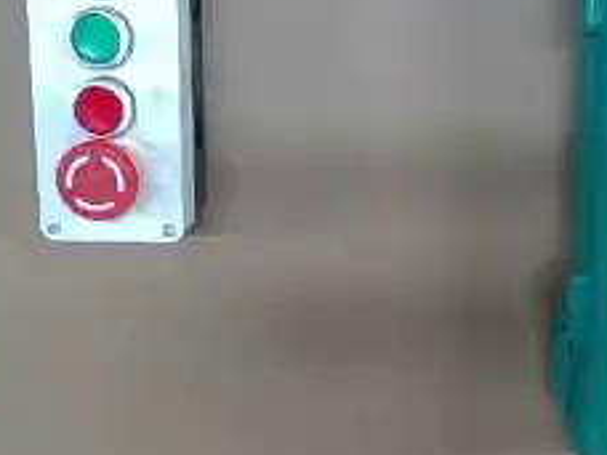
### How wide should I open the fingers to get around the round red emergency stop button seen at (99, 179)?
1.5 in.

